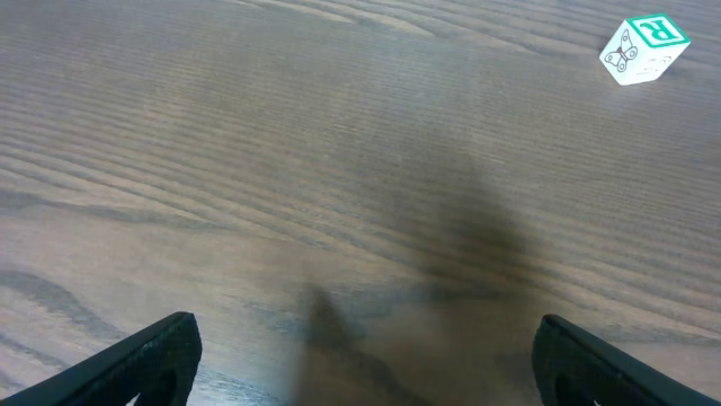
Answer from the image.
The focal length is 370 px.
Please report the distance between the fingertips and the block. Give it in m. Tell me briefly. The block sits 0.256 m from the gripper's fingertips.
